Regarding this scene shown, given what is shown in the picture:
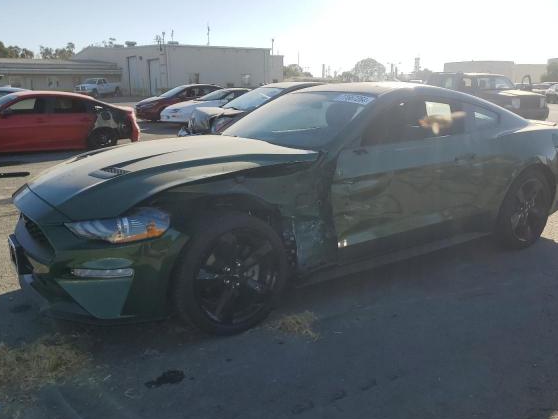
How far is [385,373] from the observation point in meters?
3.19

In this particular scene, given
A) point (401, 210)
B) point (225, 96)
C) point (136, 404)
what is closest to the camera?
point (136, 404)

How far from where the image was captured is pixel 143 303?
3.25 m

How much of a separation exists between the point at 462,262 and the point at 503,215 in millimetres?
590

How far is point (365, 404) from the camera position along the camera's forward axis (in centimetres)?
288

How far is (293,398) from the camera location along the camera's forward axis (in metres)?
2.93

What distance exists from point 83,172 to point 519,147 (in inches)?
151

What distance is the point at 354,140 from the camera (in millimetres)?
4087

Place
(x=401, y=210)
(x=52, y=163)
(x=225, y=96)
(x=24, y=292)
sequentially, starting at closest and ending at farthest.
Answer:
(x=24, y=292)
(x=401, y=210)
(x=52, y=163)
(x=225, y=96)

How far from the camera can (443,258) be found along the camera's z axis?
5160mm

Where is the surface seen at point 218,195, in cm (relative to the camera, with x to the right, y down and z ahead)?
(-38, -9, 343)

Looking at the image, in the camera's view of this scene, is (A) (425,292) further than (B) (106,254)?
Yes

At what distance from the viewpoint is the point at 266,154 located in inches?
149

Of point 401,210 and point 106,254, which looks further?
point 401,210

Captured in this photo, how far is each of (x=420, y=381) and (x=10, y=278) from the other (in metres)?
3.37

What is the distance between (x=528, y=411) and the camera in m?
2.83

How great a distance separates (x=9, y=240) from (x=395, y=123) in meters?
2.97

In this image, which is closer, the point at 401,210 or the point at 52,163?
the point at 401,210

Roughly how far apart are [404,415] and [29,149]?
10.8m

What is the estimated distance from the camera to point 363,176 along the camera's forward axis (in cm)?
405

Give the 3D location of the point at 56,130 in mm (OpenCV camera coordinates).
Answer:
(-4734, -1680, 11772)

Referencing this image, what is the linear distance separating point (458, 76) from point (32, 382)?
17.6m

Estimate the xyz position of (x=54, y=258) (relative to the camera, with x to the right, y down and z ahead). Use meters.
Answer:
(-1.28, 0.28, 3.16)
